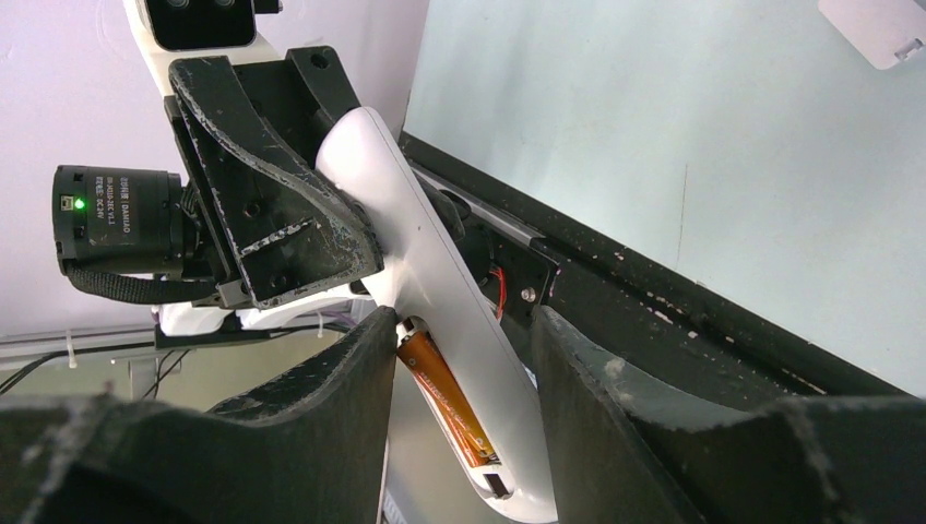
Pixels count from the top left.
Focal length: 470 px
Operator question: is the small white battery cover located at (879,26) on the right of the gripper? (Y/N)
Answer:
Y.
how far till the fingertips are even with the small white battery cover located at (879,26)
(Unit: centimetres) Round it.
Answer:
17cm more.
What depth does the camera see the orange battery located at (443,399) at in centimetres? Round it.
Answer:
The depth is 14cm.
